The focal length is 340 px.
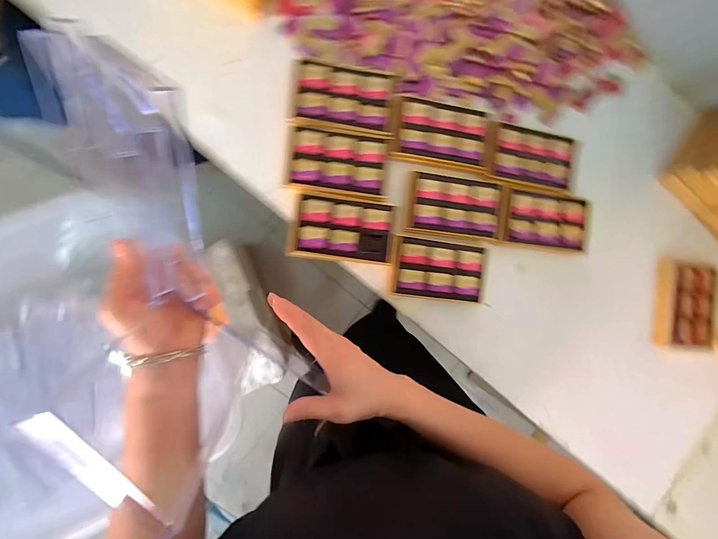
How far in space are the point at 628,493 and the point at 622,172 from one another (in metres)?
0.687

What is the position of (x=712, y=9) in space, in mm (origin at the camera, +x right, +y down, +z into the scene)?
(726, -534, 690)

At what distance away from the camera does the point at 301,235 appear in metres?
0.544

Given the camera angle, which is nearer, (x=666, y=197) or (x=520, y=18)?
(x=520, y=18)

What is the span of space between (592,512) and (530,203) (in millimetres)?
466

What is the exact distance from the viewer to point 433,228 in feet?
1.901

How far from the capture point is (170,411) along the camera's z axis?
0.979 ft

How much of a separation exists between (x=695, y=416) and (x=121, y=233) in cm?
139.7

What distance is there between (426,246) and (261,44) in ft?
1.427

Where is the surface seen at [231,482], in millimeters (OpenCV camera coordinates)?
(-508, 846, 1340)

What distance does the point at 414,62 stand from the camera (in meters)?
0.598

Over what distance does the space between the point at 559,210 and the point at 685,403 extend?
19.28 inches

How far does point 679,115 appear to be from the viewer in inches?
27.26

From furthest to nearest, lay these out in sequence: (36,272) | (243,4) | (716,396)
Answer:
(36,272) > (716,396) > (243,4)

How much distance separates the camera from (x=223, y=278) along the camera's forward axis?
3.228 ft

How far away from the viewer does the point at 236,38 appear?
54.5 cm

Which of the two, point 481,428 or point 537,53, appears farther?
point 537,53

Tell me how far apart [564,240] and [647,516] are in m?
0.608

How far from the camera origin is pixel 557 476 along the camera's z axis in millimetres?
307

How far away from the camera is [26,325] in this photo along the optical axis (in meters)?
0.817

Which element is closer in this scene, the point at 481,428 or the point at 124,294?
the point at 124,294

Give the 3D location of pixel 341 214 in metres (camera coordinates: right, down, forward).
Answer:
(-0.029, -0.091, 0.552)

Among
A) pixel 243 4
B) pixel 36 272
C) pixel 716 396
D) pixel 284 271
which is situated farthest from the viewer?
pixel 284 271
